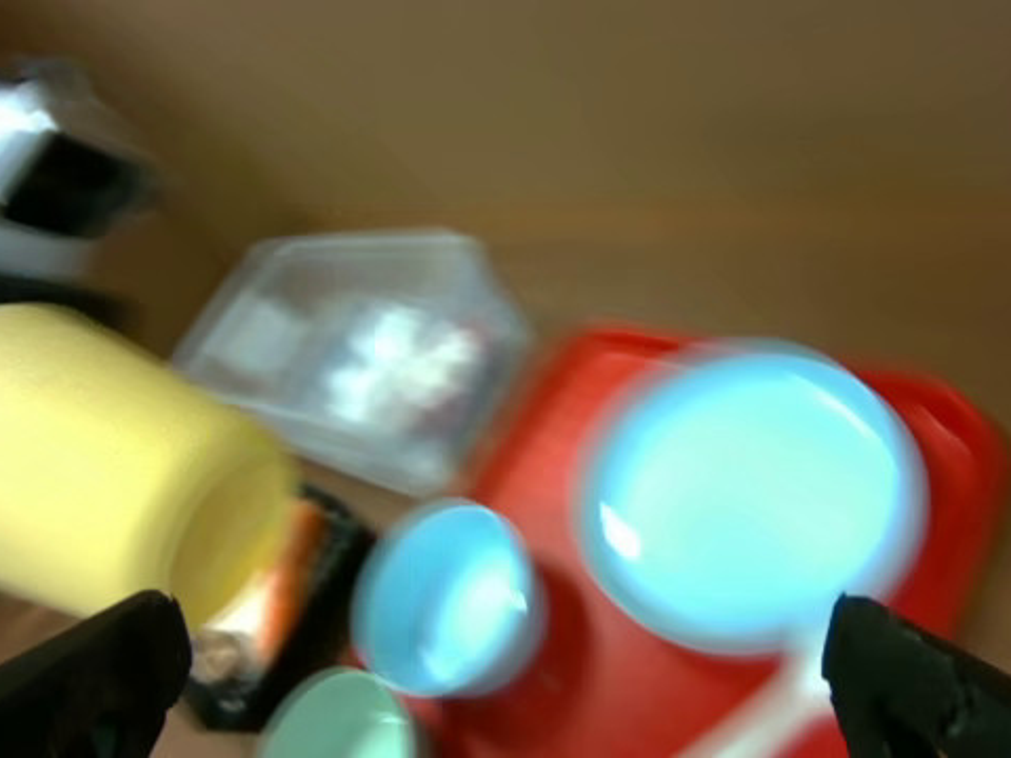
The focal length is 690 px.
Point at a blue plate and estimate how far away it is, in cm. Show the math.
Location: (750, 508)
Edge pixels: (601, 586), (893, 414)
Apparent size = sqrt((893 - 601)**2 + (586 - 414)**2) = 339 px
Physical size ~ 18.8 cm
Distance = focal length * physical size / apparent size = 690 * 18.8 / 339 = 38.3 cm
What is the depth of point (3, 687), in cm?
6.4
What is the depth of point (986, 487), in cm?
33.2
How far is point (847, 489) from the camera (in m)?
0.367
